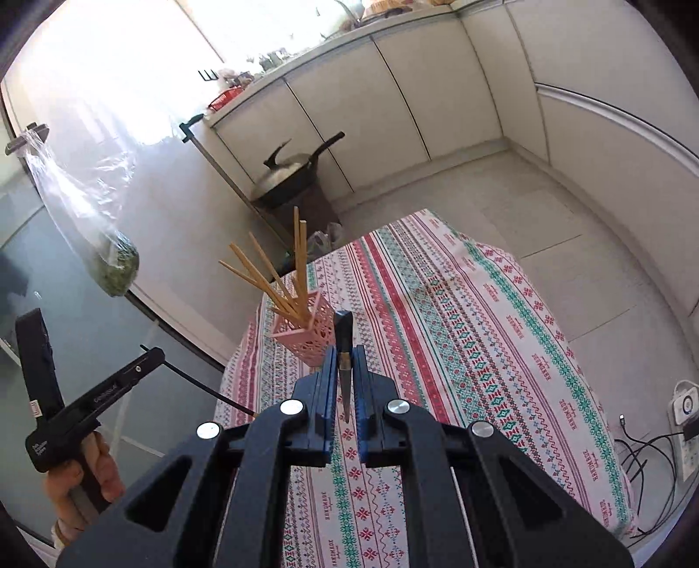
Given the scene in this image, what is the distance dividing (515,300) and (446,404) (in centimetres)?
17.8

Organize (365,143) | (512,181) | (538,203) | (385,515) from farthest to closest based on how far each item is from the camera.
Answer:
(365,143) > (512,181) > (538,203) > (385,515)

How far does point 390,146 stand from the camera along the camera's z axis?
109.9 cm

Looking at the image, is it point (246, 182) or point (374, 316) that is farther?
point (246, 182)

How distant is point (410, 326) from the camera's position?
401 millimetres

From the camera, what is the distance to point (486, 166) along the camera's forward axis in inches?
41.79

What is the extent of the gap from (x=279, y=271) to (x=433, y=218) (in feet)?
2.416

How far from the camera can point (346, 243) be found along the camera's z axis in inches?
45.73

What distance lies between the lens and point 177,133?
77.1cm

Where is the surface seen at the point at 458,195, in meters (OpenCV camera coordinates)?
(0.454, -0.367, 1.013)

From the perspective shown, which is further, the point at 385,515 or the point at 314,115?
the point at 314,115

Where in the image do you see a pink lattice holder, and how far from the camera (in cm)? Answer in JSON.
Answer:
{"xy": [302, 339], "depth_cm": 37.2}

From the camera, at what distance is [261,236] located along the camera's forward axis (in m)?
1.148

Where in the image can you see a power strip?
(686, 405)

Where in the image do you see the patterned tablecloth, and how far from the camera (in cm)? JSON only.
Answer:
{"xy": [459, 332], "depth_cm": 35.1}

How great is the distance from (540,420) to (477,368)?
0.110 m

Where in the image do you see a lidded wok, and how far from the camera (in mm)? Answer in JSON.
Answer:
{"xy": [289, 173], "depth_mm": 904}

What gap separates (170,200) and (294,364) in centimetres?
67.3

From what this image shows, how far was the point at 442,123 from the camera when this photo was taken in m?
1.008

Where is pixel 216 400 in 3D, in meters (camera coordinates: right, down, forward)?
(-0.309, 0.270, 0.531)

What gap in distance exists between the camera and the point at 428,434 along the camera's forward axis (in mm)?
63
